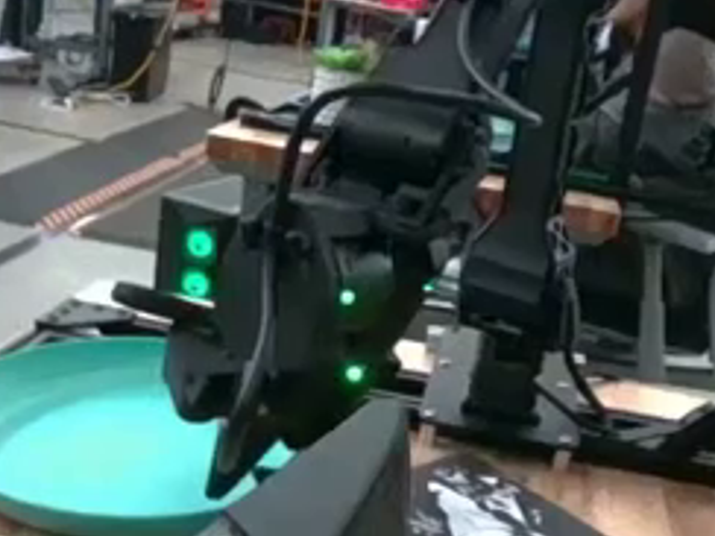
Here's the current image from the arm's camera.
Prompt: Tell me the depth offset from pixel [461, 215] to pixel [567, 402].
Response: 254 millimetres.

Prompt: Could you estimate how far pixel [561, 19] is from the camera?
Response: 605 millimetres.

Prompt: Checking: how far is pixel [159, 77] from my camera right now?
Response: 5618 millimetres.

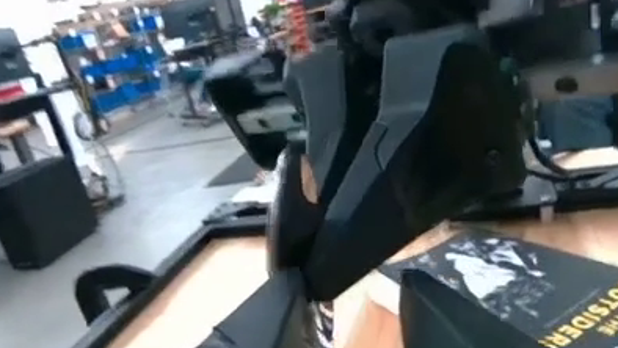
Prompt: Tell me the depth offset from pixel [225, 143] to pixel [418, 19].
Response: -4616 millimetres.

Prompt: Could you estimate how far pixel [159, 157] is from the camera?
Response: 4867 millimetres.

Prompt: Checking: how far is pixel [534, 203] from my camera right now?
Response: 521 millimetres.

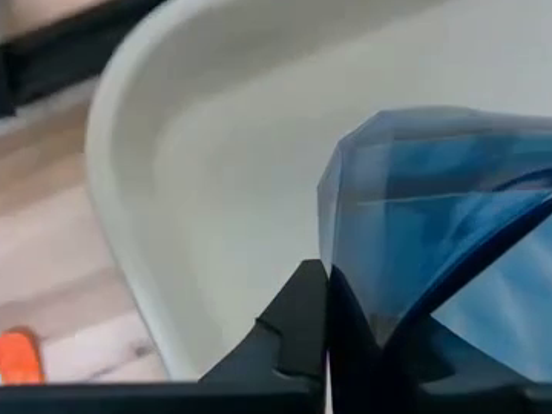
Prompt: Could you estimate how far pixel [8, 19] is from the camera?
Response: 198 millimetres.

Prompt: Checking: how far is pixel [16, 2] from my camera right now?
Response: 199 millimetres.

